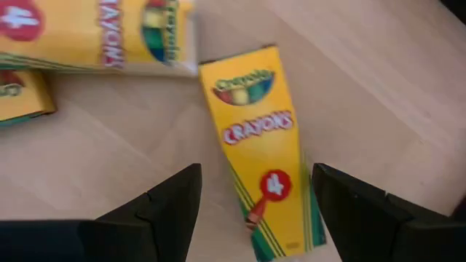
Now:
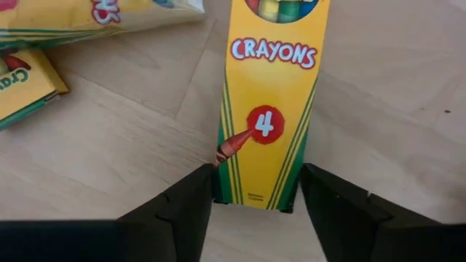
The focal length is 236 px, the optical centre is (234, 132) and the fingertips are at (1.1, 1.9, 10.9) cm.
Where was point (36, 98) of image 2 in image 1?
[21, 113]
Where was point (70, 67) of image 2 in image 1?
[63, 90]
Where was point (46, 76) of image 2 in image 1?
[38, 95]
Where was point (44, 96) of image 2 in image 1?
[30, 113]
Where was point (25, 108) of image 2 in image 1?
[9, 120]
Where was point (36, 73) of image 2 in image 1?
[29, 92]
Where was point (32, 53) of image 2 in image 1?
[31, 74]
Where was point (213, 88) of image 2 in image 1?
[191, 135]
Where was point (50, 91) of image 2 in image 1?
[37, 110]
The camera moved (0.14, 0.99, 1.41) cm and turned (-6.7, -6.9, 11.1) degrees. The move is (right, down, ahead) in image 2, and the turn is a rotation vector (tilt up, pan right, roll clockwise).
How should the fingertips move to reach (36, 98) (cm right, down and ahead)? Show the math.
Match in image 1: (21, 113)
Lens distortion: small
Corrected for the turn = (21, 113) rotated by (6.7, 6.9, -11.1) degrees = (64, 124)
Shift in x = 64 - 36 = 28 px
Pixels from centre = 64 - 234 = -170 px
Depth = (focal length × move right - pixels from centre × move ahead) / shift = (236 × 0.14 - (-170) × 1.41) / 28 = (33.04 - (-239.7)) / 28 = 272.74 / 28 = 9.7 cm
Right of the camera = (x - centre x) × depth / focal length = (36 - 234) × 9.7 / 236 = -8.1 cm
Down from the camera = (y - centre y) × depth / focal length = (98 - 132) × 9.7 / 236 = -1.4 cm
Offset = (right, down, depth) - fingertips = (-8.1, -1.4, 9.7) - (1.1, 1.9, 10.9) = (-9.2, -3.3, -1.2) cm
Between the fingers? no
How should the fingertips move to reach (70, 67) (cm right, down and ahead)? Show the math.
Match in image 1: (63, 90)
Lens distortion: small
Corrected for the turn = (63, 90) rotated by (6.7, 6.9, -11.1) degrees = (93, 95)
Shift in y = 95 - 67 = 28 px
Pixels from centre = 95 - 132 = -37 px
Depth = (focal length × move down - pixels from centre × move ahead) / shift = (236 × 0.99 - (-37) × 1.41) / 28 = (233.64 - (-52.17)) / 28 = 285.81 / 28 = 10.2 cm
Right of the camera = (x - centre x) × depth / focal length = (70 - 234) × 10.2 / 236 = -7.1 cm
Down from the camera = (y - centre y) × depth / focal length = (67 - 132) × 10.2 / 236 = -2.8 cm
Offset = (right, down, depth) - fingertips = (-7.1, -2.8, 10.2) - (1.1, 1.9, 10.9) = (-8.2, -4.7, -0.7) cm
Between the fingers? no
